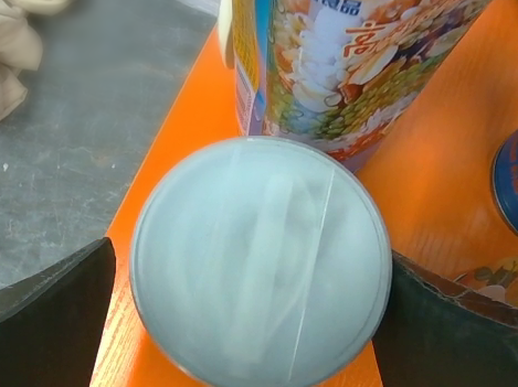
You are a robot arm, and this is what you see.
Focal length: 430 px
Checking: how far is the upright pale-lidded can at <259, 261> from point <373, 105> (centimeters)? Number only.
5.9

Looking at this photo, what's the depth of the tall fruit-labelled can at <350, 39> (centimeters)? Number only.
9.0

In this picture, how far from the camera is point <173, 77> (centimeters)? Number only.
59.9

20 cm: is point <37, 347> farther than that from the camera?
No.

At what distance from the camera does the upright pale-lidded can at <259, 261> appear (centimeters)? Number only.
10.9

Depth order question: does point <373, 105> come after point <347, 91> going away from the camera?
Yes.

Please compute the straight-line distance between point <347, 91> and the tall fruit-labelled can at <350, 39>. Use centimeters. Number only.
2.2

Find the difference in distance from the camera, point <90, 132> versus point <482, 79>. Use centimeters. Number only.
36.2

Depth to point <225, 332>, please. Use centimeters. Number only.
10.5

